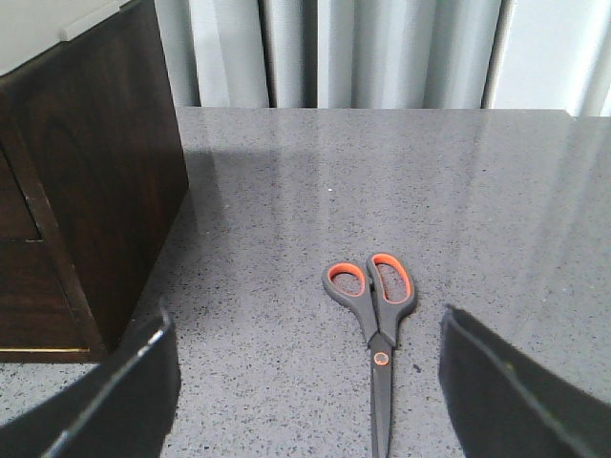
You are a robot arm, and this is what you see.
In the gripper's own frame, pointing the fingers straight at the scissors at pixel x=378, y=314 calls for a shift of 57 millimeters to the right and 129 millimeters down.
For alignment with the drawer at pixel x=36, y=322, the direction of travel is left.
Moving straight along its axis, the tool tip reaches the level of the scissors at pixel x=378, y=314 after 220 millimeters.
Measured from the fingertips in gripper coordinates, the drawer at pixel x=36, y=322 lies 183 millimeters to the left, 107 millimeters down and 179 millimeters forward.
